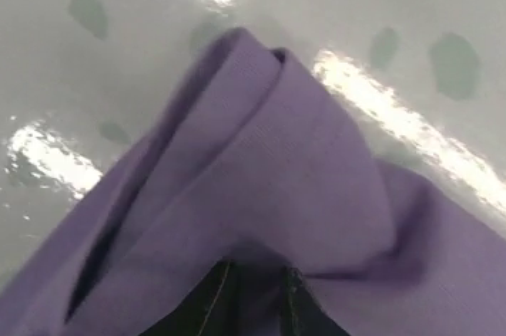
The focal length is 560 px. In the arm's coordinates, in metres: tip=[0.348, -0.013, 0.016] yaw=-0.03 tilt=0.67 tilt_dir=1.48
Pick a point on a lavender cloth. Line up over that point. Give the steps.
Lavender cloth: pixel (255, 171)
Where the gripper would land: (257, 270)
Error right in the image: about -0.001 m
Error up in the image: about 0.028 m
Image right, in the arm's axes = (cos(yaw), sin(yaw)) = (cos(-0.03), sin(-0.03)) = (1.000, -0.030)
Image up, in the arm's axes = (-sin(yaw), cos(yaw)) = (0.030, 1.000)
Move = error right * image right + error up * image up = -0.001 * (1.000, -0.030) + 0.028 * (0.030, 1.000) = (0.000, 0.028) m
Target = tip + move = (0.348, -0.013) + (0.000, 0.028) = (0.348, 0.015) m
Length of the move = sqrt(0.000^2 + 0.028^2) = 0.028 m
Lined up before moving (within 0.02 m)? 0.028 >= 0.02, so no
